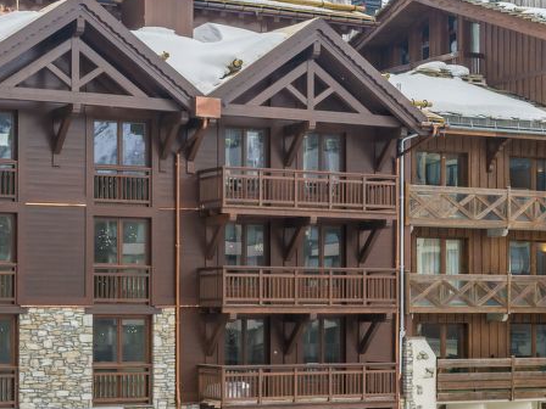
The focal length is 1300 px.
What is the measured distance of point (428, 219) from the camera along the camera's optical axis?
1493 inches

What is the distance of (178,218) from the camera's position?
34.2m

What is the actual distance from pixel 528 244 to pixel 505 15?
7971 millimetres

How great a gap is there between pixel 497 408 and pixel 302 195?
9874mm

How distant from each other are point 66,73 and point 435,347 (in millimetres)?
14430

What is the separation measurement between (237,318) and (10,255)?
21.5 feet

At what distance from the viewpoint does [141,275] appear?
33.8m

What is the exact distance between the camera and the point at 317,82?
36.1 m

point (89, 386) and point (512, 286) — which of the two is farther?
point (512, 286)

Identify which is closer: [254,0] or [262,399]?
[262,399]

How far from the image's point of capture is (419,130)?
120ft

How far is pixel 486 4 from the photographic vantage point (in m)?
44.8

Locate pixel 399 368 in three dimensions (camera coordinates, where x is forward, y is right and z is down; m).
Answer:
(36.52, 3.53, 4.59)

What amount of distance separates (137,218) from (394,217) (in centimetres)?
713

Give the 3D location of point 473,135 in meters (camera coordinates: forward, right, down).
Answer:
(39.32, 6.00, -2.06)

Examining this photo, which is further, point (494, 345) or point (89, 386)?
point (494, 345)

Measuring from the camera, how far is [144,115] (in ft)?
112

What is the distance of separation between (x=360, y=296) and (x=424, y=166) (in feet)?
18.4

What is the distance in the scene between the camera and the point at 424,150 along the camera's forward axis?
39.3 meters

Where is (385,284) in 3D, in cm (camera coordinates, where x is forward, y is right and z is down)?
(3607, 311, 221)

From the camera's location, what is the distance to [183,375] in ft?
112
